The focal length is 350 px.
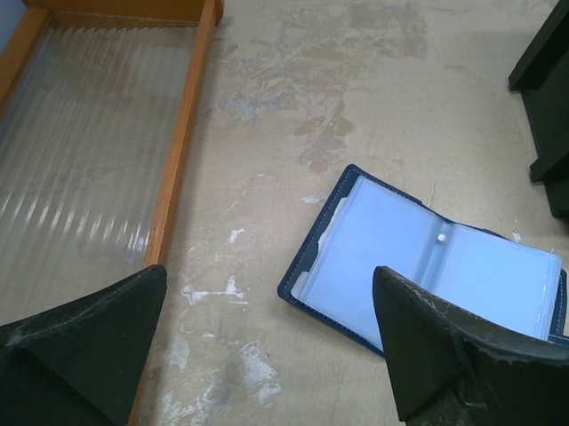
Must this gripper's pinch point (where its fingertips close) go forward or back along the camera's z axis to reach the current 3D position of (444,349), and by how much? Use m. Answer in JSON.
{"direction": "back", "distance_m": 0.065}

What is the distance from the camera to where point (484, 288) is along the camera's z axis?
0.203 m

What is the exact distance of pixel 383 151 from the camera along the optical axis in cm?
26.8

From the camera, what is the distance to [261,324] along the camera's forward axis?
21.6 cm

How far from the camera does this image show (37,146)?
11.08 inches

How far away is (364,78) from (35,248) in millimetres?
292

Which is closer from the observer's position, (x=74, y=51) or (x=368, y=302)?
(x=368, y=302)

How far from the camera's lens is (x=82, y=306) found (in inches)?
3.71

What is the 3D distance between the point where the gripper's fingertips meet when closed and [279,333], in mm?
80

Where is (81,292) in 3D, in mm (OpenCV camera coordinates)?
(-138, 51, 227)

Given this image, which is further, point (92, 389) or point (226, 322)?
point (226, 322)

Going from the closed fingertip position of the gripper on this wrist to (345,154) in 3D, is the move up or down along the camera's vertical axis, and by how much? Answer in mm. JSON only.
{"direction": "up", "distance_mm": 72}

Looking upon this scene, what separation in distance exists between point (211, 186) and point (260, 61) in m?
0.137

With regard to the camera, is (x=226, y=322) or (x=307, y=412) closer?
(x=307, y=412)

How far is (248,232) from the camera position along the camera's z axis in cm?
24.3

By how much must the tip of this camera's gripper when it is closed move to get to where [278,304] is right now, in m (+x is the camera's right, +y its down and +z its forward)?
(0.002, 0.032, 0.072)

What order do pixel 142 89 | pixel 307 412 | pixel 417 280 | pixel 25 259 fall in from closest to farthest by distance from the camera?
1. pixel 307 412
2. pixel 417 280
3. pixel 25 259
4. pixel 142 89

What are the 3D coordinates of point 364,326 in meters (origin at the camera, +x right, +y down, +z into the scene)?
(0.043, 0.063, 0.198)

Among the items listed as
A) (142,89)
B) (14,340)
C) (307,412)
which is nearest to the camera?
(14,340)

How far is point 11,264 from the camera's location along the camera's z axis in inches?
9.30

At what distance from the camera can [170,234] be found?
235 millimetres

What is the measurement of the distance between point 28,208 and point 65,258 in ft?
0.184

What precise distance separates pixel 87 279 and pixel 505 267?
0.877ft

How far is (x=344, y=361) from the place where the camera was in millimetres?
204

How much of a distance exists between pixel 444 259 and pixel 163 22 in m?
0.336

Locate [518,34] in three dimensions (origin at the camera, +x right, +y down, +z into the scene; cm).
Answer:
(21.4, -17.0, 31.9)

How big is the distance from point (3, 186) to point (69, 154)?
0.053 metres
